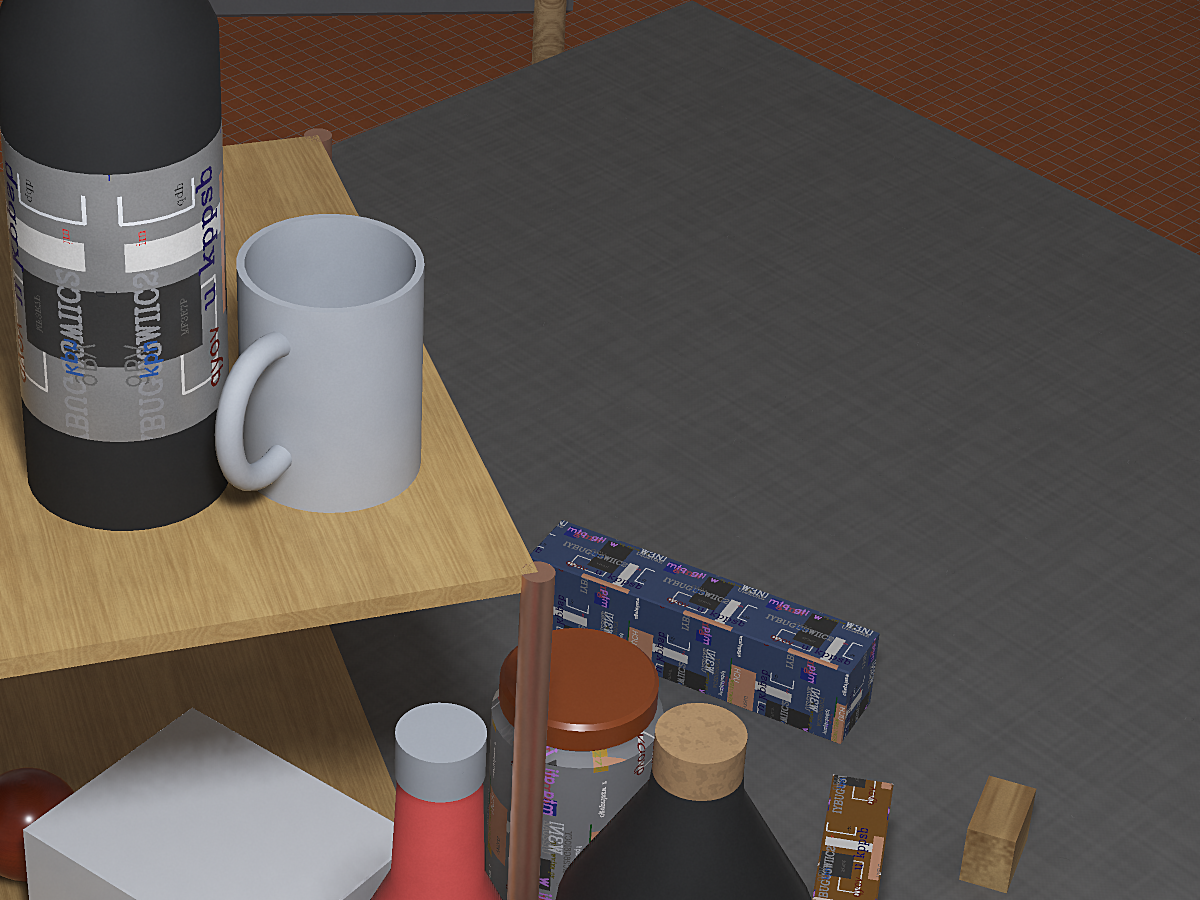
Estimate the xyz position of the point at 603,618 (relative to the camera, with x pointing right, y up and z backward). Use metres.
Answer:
(0.002, -0.084, -1.450)

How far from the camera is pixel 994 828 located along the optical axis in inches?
52.27

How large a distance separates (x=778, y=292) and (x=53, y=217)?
0.811 m

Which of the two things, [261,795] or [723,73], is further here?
[723,73]

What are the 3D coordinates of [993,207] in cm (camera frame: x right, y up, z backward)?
(24.9, 15.3, -184.8)

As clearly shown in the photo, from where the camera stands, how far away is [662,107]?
193.4cm

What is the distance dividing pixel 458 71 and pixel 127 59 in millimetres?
2879

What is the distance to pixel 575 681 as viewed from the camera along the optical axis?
4.110 feet

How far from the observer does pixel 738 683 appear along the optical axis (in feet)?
4.689

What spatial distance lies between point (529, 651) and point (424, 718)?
0.402 ft

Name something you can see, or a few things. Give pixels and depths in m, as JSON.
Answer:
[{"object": "mug", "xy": [325, 365], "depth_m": 1.047}, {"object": "block", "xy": [997, 834], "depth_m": 1.324}]

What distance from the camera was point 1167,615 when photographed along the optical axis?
1.514m

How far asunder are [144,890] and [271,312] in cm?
30.1

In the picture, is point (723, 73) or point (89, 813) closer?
point (89, 813)

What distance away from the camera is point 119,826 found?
124.8cm

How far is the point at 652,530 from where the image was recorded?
5.092 feet

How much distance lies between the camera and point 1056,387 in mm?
1684

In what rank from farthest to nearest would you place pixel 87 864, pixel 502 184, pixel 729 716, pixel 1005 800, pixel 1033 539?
pixel 502 184, pixel 1033 539, pixel 1005 800, pixel 87 864, pixel 729 716
